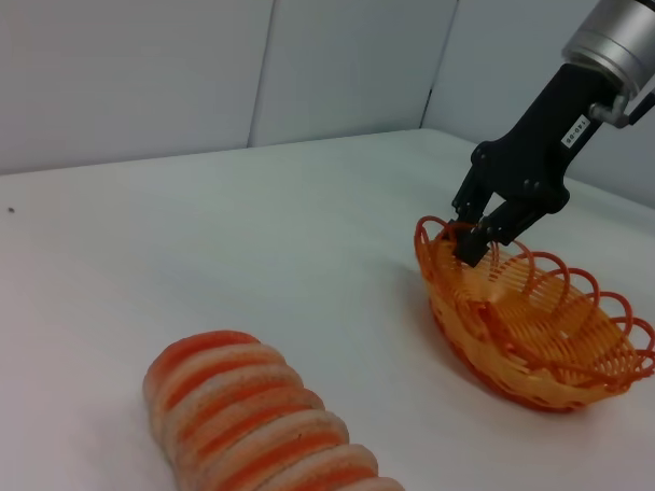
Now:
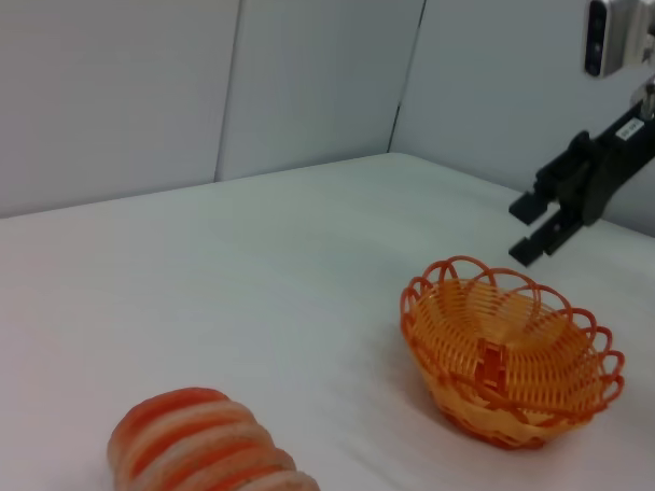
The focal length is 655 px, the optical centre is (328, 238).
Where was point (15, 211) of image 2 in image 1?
[52, 166]
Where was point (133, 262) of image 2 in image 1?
[166, 218]
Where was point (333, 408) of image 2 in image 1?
[363, 364]
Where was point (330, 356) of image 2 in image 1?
[360, 316]
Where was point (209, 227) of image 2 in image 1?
[241, 190]
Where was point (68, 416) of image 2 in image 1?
[103, 356]
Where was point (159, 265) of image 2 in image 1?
[192, 223]
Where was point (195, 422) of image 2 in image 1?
[229, 360]
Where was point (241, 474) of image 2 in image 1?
[275, 410]
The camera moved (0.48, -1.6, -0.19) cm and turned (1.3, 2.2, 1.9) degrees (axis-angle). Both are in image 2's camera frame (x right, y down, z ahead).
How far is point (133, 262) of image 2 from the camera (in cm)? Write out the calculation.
In image 1: (166, 218)
Lens distortion: small
With the camera's turn undone = (166, 218) rotated by (-1.3, -2.2, -1.9) degrees = (139, 239)
Shift in y = 239 - 262 = -23 px
Pixels from centre = 239 - 238 = 1 px
Depth = (focal length · move down - pixels from centre · move ahead) / shift = (655 · (-1.6) - 1 · (-0.19)) / (-23) = (-1048 - (-0.19)) / (-23) = -1047.81 / (-23) = 45.6 cm
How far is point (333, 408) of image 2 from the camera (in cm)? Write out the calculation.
In image 1: (363, 364)
Lens distortion: small
With the camera's turn undone = (363, 364) rotated by (-1.3, -2.2, -1.9) degrees = (342, 378)
Shift in y = 378 - 408 = -30 px
Pixels from centre = 378 - 238 = 140 px
Depth = (focal length · move down - pixels from centre · move ahead) / shift = (655 · (-1.6) - 140 · (-0.19)) / (-30) = (-1048 - (-26.6)) / (-30) = -1021.4 / (-30) = 34.0 cm
